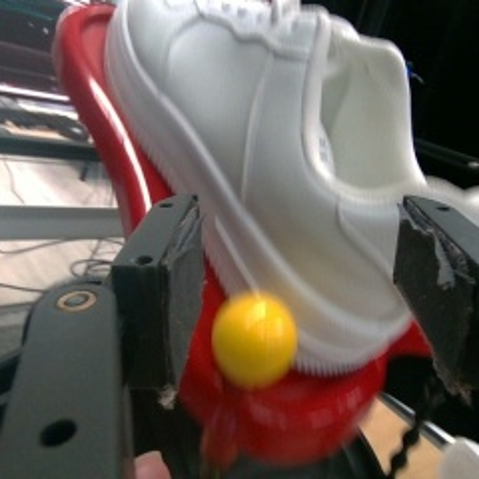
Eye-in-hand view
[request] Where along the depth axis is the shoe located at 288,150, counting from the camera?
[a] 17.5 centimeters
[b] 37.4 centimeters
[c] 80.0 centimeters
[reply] a
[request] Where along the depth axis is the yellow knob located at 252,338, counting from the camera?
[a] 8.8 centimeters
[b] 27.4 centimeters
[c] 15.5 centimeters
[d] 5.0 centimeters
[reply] c
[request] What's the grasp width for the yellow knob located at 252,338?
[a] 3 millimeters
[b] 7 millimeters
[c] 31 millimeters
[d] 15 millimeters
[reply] c
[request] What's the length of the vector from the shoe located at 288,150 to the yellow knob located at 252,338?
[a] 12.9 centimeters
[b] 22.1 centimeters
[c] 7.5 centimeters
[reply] c
